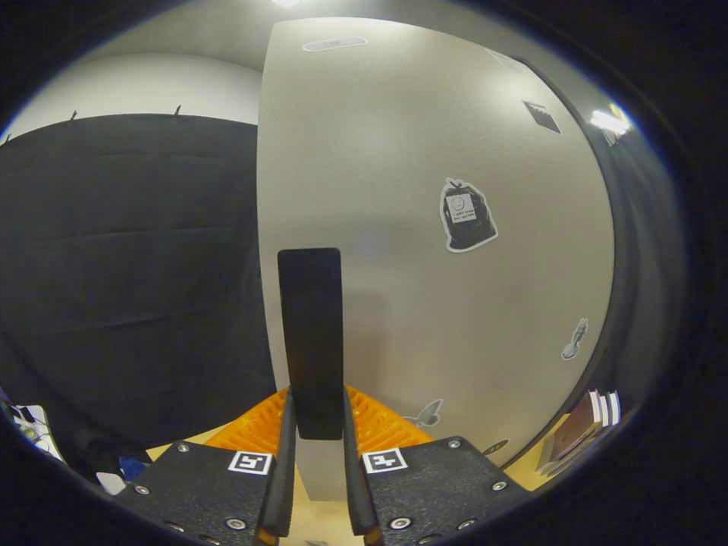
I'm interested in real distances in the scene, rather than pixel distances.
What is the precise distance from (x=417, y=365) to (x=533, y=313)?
99mm

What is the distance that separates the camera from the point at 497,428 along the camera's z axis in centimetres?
16.2

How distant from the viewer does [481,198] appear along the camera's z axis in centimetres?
15.0

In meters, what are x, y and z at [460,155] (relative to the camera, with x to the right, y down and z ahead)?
(0.072, -0.094, 0.148)

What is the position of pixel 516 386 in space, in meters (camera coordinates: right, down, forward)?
(0.132, 0.103, 0.158)

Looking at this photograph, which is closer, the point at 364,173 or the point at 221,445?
the point at 221,445

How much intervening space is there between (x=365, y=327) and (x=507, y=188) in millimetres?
152

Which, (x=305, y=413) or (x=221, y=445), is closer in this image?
(x=221, y=445)

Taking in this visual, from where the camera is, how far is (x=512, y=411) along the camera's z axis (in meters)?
0.160

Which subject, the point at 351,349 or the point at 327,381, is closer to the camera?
the point at 327,381

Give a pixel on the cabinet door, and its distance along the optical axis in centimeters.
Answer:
(438,152), 14.9 centimeters

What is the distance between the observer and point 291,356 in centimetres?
11.7

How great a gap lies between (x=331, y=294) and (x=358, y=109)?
0.157m

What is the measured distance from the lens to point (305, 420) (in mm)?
119

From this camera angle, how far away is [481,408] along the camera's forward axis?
161 millimetres

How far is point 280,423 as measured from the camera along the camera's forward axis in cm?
9.0

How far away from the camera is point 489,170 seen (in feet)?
0.484

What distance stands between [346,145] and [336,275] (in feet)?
0.359
